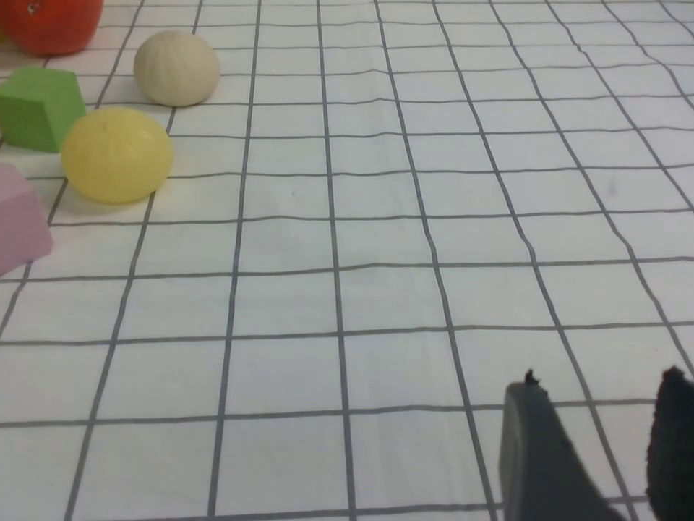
lens-to-point (x=403, y=389) distance: 260mm
distance from camera to point (x=556, y=477): 85mm
point (x=491, y=387) depth value: 262mm
point (x=677, y=211) z distance from camera: 347mm
